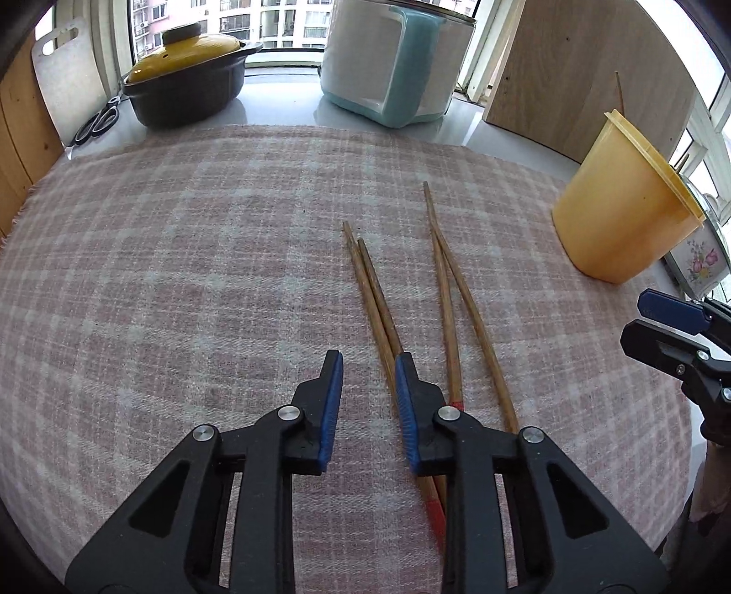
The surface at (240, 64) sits 22.1 cm from the camera.
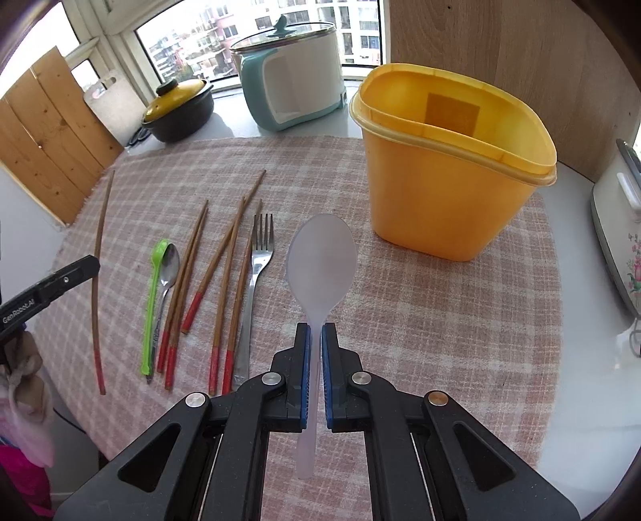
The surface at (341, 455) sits 15.8 cm from the camera.
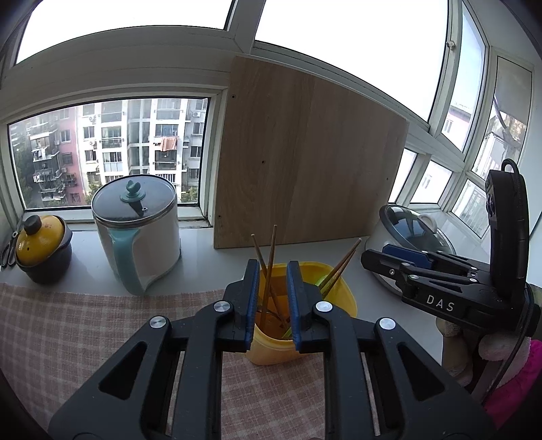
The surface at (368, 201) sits 58.2 cm from the camera.
